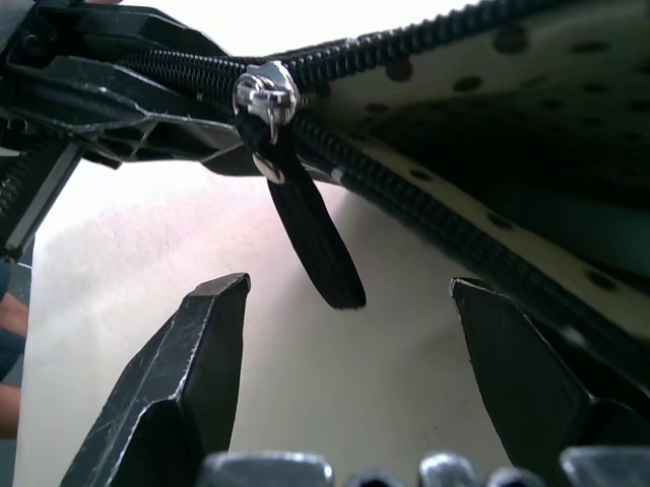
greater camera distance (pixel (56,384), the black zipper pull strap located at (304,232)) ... pixel (56,384)
